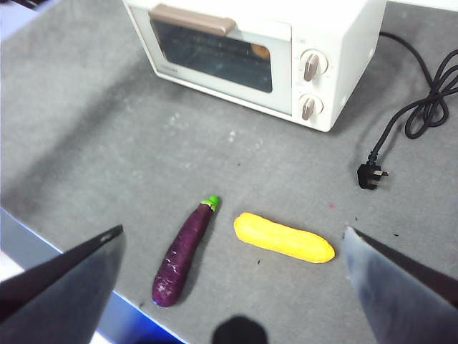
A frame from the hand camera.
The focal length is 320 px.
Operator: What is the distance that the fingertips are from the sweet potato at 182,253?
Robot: Distance is 30.4 centimetres.
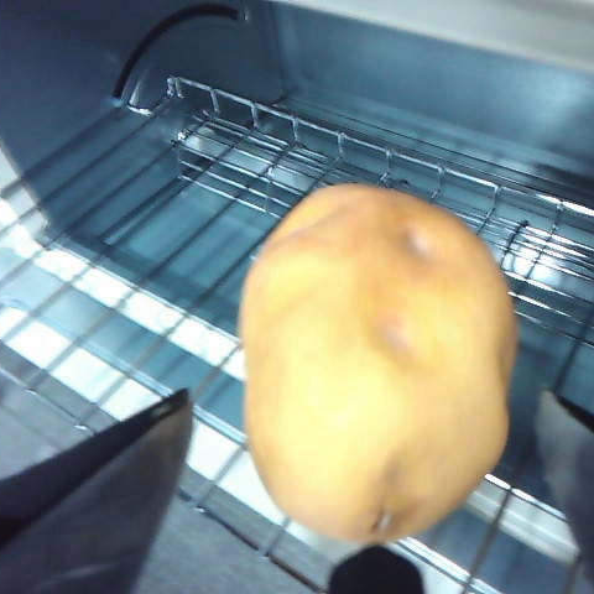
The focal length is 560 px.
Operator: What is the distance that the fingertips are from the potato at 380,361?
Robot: Distance is 2.8 centimetres.
